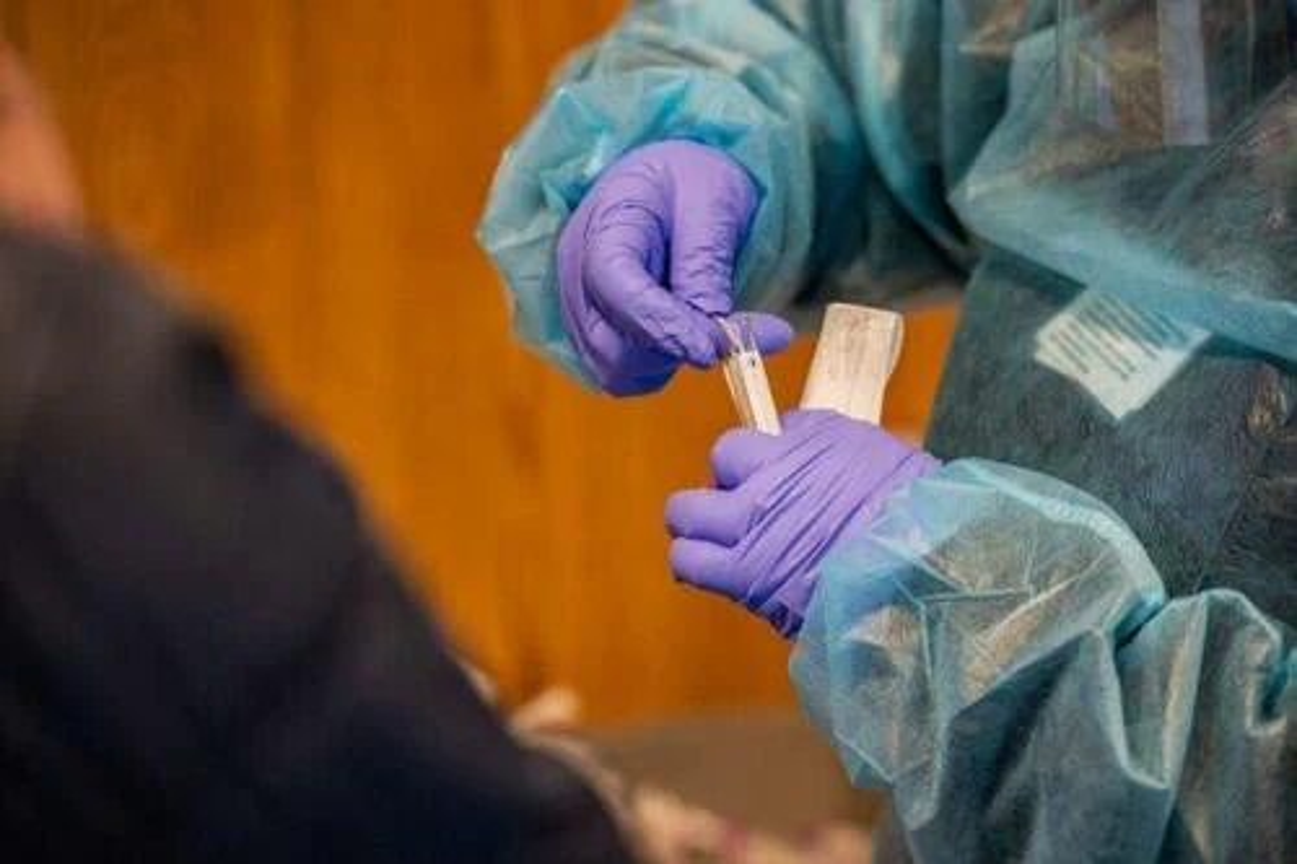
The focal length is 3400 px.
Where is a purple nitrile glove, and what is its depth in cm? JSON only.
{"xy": [784, 509], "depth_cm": 152.5}
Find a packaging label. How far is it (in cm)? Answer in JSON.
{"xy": [1116, 348], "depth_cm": 160.9}
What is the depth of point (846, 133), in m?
1.795
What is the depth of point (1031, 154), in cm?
168.1
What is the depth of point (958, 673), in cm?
147.5
